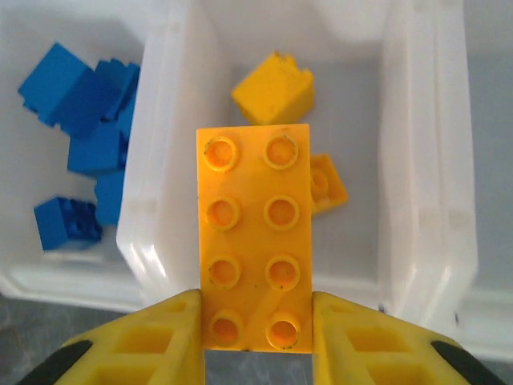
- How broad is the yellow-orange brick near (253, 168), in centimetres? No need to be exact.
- Roughly 3 cm.
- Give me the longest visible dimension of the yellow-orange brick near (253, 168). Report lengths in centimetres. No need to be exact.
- Looks like 6 cm.
